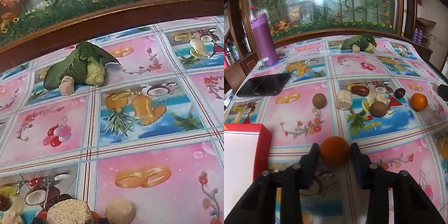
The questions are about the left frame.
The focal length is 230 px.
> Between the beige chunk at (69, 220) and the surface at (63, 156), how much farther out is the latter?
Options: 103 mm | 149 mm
149 mm
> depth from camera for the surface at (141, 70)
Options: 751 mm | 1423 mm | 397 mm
397 mm
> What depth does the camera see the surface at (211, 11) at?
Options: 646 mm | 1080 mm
1080 mm
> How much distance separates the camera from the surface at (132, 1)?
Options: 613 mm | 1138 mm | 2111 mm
1138 mm
